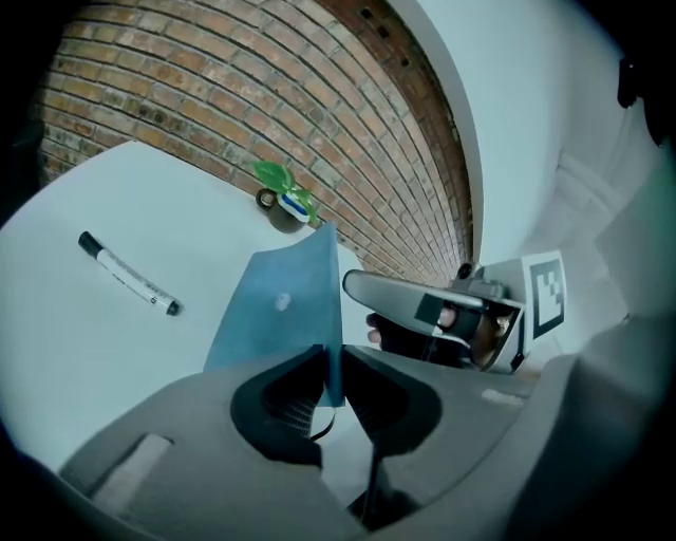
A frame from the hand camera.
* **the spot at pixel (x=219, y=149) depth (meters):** 0.337
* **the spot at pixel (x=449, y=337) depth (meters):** 0.094
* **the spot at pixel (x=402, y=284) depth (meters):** 0.106
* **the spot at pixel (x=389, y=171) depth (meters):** 0.558
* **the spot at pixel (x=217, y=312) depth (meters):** 0.157
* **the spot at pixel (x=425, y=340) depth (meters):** 0.125
